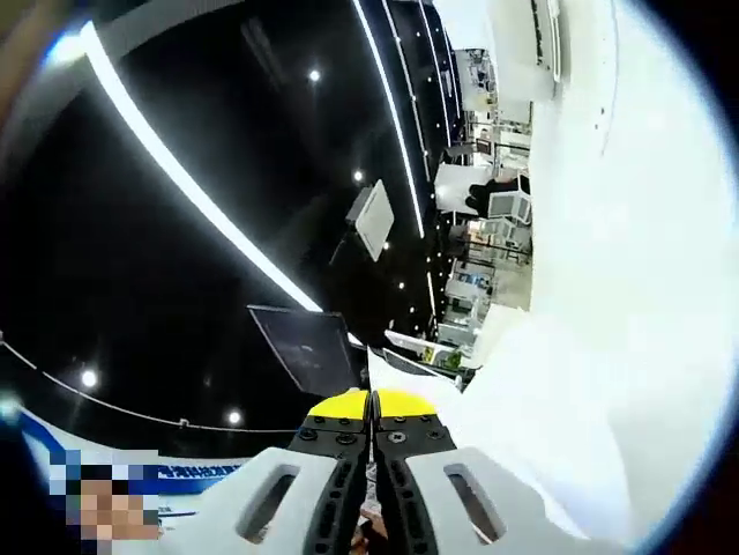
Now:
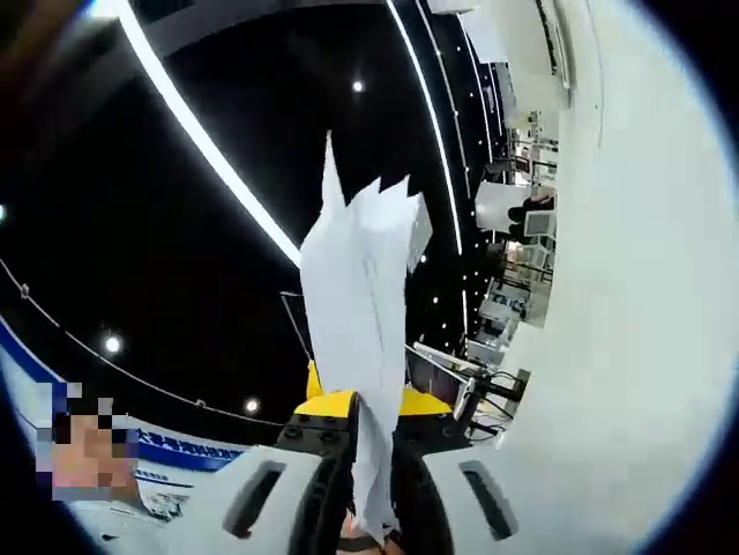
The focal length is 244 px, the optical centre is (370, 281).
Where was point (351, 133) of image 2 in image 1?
[307, 124]
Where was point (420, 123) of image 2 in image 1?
[379, 110]
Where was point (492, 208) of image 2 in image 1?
[452, 190]
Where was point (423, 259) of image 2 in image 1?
[386, 246]
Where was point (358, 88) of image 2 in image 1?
[314, 77]
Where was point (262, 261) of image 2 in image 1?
[229, 268]
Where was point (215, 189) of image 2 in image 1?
[174, 196]
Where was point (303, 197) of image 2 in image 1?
[265, 195]
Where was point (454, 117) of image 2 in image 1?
[412, 102]
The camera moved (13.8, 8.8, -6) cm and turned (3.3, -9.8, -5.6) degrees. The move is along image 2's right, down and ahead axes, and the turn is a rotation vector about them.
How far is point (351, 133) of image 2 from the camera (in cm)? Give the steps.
Match in image 1: (307, 124)
Lens distortion: too large to triangulate
Depth ≈ 258.5 cm
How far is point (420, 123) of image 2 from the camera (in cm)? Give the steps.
Match in image 1: (379, 110)
Lens distortion: too large to triangulate
Depth ≈ 340.7 cm
